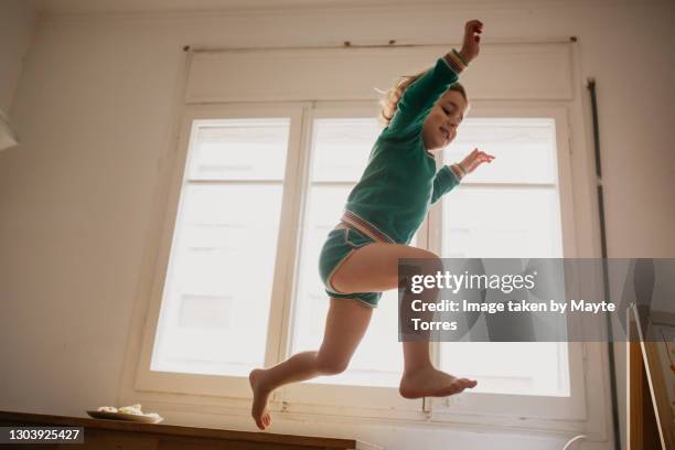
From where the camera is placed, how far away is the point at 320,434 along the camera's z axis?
85.6 inches

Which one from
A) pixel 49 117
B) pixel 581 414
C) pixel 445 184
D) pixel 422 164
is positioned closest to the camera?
pixel 422 164

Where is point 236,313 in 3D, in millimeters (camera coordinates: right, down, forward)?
(-454, 399, 2443)

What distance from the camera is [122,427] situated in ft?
6.19

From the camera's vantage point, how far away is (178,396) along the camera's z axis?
7.55ft

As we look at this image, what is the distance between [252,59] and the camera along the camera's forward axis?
2.85m

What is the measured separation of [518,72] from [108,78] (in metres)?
2.13

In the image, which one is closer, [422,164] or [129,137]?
[422,164]

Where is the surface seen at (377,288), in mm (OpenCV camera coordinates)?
(98, 154, 1318)

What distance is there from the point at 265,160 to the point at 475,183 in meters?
1.02

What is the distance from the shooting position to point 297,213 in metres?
2.47

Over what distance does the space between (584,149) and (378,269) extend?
1.59 meters

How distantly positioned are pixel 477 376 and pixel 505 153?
1.02m

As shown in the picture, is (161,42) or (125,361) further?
(161,42)

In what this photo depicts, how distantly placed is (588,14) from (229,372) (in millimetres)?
2414

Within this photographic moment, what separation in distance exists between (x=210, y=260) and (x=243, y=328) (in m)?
0.36

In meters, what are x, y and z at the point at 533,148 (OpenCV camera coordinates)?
(0.91, -0.36, 2.53)

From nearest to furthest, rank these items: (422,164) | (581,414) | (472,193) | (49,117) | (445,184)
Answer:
1. (422,164)
2. (445,184)
3. (581,414)
4. (472,193)
5. (49,117)

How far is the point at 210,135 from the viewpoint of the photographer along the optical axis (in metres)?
2.78

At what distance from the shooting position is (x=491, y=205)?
7.93 ft

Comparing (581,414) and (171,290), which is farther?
(171,290)

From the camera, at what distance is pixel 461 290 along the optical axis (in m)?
2.09

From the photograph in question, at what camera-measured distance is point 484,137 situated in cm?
257
